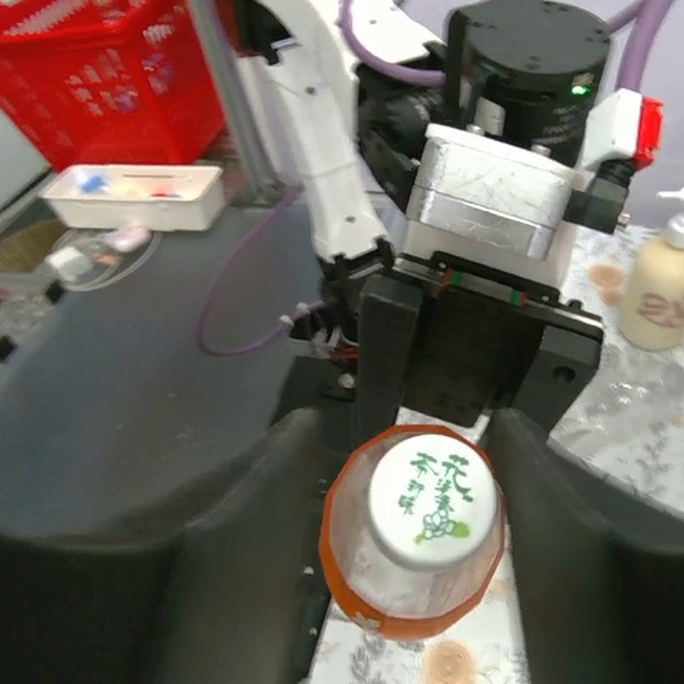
How far must the arm move sideways so the gripper is aligned with the cap at (433,502)?
0.6 centimetres right
Guess how far the cap at (433,502) is from the lens.
12.4 centimetres
